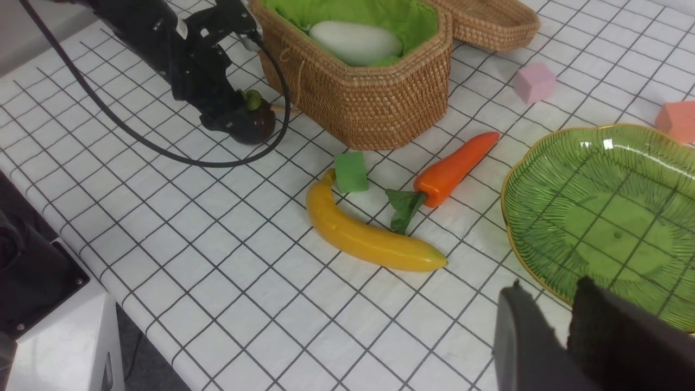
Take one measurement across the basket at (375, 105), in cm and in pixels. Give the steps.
Physical span ≈ 21.0 cm
Edge pixels: (283, 73), (448, 82)
Span in the image = √((448 − 283)² + (82 − 73)²) = 165 px
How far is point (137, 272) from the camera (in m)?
0.557
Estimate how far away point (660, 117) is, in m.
0.590
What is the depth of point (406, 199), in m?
0.532
